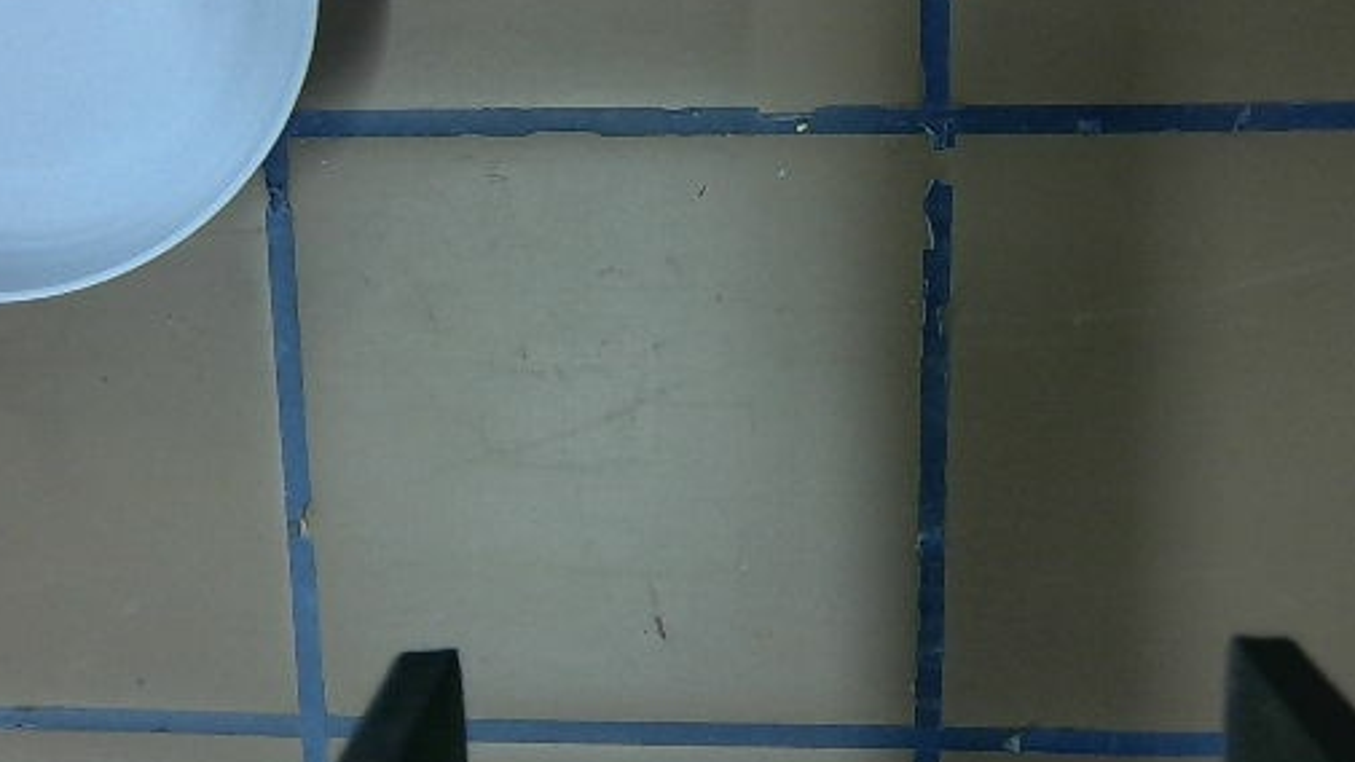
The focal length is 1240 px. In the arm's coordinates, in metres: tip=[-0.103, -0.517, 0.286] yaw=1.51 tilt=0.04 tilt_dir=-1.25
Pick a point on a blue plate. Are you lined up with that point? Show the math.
Blue plate: at (57, 36)
Spot straight below the gripper: (806, 281)
Gap right in the picture: about -0.256 m
Gap up in the picture: about 0.093 m
Picture right, in the arm's axes = (cos(yaw), sin(yaw)) = (cos(1.51), sin(1.51)) = (0.061, 0.998)
Picture up, in the arm's axes = (-sin(yaw), cos(yaw)) = (-0.998, 0.061)
Move = gap right * picture right + gap up * picture up = -0.256 * (0.061, 0.998) + 0.093 * (-0.998, 0.061) = (-0.108, -0.250) m
Goal = tip + move = (-0.103, -0.517) + (-0.108, -0.250) = (-0.211, -0.767) m
Length of the move = sqrt((-0.108)^2 + (-0.250)^2) = 0.272 m
Lined up (within 0.02 m)? 0.272 >= 0.02, so no
